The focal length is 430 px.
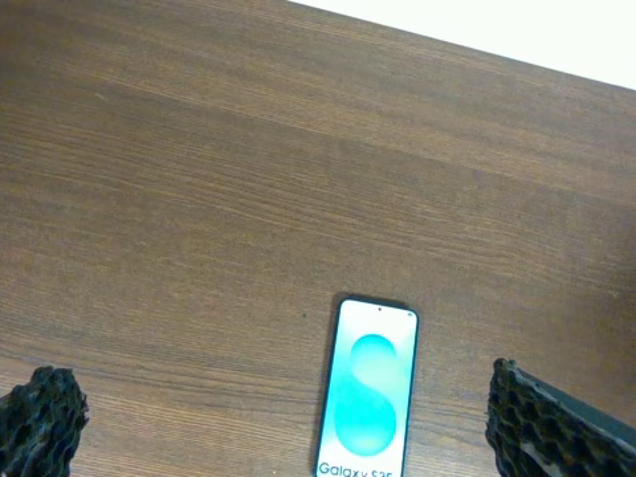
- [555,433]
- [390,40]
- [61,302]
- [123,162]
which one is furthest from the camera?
[390,40]

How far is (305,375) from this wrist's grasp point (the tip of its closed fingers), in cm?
30.0

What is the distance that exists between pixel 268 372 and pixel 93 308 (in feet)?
0.534

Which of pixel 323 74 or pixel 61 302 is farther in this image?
pixel 323 74

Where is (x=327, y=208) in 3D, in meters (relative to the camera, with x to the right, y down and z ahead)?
(0.009, -0.029, 0.422)

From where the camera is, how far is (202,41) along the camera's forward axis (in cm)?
43.8

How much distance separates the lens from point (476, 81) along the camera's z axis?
49.0 centimetres

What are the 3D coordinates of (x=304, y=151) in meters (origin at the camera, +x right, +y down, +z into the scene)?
(-0.015, -0.087, 0.431)

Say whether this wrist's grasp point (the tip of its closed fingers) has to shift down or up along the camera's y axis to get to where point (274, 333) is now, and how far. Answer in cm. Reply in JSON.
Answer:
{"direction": "down", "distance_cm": 5.1}

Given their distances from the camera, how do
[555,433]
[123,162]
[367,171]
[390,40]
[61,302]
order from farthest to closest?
[390,40], [367,171], [123,162], [61,302], [555,433]

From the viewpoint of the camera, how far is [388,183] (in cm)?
44.1

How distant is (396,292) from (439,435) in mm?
132

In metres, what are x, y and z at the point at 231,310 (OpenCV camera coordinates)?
(-0.078, 0.065, 0.382)

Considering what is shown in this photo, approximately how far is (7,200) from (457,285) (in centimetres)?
42.8

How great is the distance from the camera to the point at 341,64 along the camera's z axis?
46.3 centimetres

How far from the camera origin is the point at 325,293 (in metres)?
0.402

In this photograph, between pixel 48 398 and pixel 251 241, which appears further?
pixel 251 241

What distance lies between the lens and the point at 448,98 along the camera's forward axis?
477mm

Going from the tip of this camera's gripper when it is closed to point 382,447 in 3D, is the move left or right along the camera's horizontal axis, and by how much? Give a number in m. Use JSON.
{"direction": "right", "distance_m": 0.062}

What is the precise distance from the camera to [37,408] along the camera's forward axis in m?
0.078

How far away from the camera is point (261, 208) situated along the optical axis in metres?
0.409

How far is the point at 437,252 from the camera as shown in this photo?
43.3 cm

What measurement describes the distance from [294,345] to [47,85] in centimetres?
34.4

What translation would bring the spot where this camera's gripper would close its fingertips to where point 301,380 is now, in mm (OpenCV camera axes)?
(-8, 92, 285)

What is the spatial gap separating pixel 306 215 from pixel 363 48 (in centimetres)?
20.2

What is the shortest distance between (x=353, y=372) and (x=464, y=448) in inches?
4.84

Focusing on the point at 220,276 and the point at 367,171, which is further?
the point at 367,171
